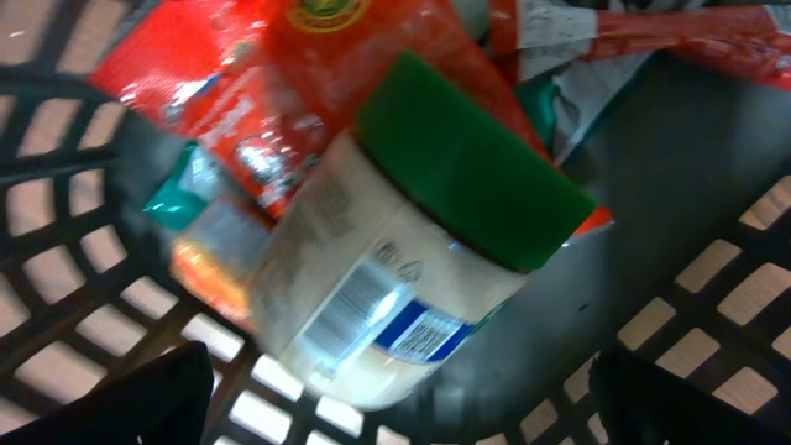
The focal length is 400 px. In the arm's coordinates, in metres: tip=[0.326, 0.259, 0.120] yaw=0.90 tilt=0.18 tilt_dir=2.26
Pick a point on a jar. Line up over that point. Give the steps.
Jar: pixel (402, 252)
Where the gripper would land: (393, 358)
Error right in the picture ≈ 0.002 m
Error up in the picture ≈ 0.028 m
Picture right, in the arm's axes = (cos(yaw), sin(yaw)) = (cos(0.90), sin(0.90)) = (0.622, 0.783)
Picture up, in the arm's axes = (-sin(yaw), cos(yaw)) = (-0.783, 0.622)
Move = error right × picture right + error up × picture up = 0.002 × (0.622, 0.783) + 0.028 × (-0.783, 0.622) = (-0.021, 0.019) m
Goal = tip + move = (0.326, 0.259) + (-0.021, 0.019) = (0.305, 0.278) m
Length of the move = √((-0.021)² + 0.019²) = 0.028 m
Lined up to begin with (within 0.02 m)? 0.028 ≥ 0.02, so no
